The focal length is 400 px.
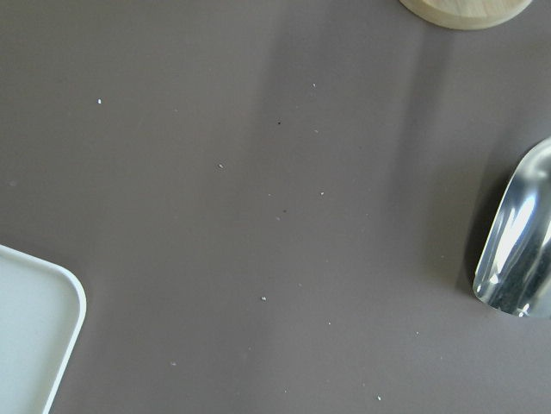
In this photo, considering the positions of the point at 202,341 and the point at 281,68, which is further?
the point at 281,68

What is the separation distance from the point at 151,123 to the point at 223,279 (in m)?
0.14

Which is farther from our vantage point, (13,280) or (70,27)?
(70,27)

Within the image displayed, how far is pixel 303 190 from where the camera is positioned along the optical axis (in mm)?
332

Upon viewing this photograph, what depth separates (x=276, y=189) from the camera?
331 mm

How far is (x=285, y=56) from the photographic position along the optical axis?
0.34 metres

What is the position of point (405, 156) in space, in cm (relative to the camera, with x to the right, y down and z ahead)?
(10.9, -4.1, 33.6)

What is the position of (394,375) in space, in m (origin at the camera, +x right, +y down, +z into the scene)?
(0.095, 0.135, 0.317)

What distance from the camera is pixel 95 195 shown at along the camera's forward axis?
32.8cm

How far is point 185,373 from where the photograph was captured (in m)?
0.31

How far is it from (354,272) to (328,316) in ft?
0.14

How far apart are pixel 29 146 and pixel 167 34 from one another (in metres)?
0.15

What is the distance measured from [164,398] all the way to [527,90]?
1.299 ft

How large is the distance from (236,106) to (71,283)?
0.20 m

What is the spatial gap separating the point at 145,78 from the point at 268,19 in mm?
119

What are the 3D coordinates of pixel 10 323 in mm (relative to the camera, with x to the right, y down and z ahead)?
(-210, 93, 313)

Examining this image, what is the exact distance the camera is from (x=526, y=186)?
0.32m

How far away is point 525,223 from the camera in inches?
12.41

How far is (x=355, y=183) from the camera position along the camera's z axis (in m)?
0.33

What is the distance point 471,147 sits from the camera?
337 millimetres
